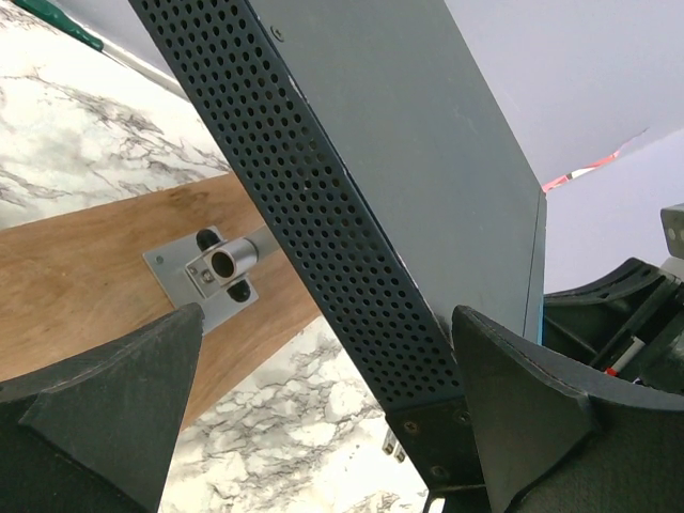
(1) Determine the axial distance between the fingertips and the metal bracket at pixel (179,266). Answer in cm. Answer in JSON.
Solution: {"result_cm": 19.3}
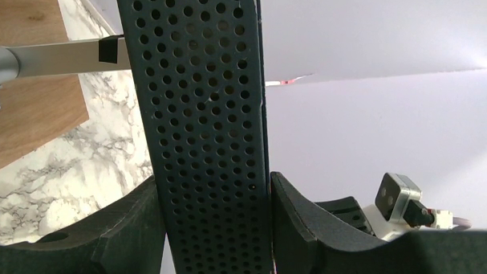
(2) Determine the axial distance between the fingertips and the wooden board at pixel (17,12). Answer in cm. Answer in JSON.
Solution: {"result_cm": 29.4}
